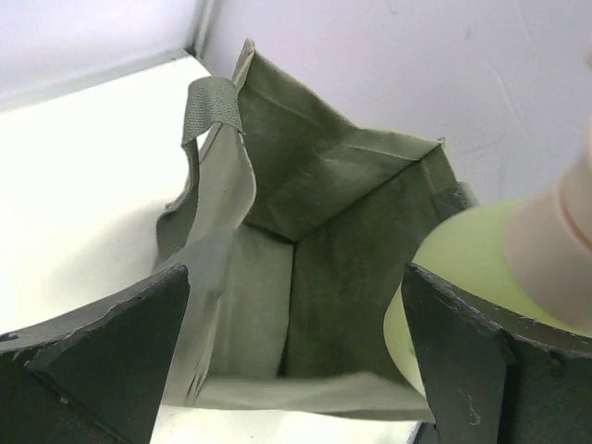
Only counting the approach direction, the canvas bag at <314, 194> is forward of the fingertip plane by 200 millimetres.
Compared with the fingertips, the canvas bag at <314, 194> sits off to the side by 17 millimetres right.
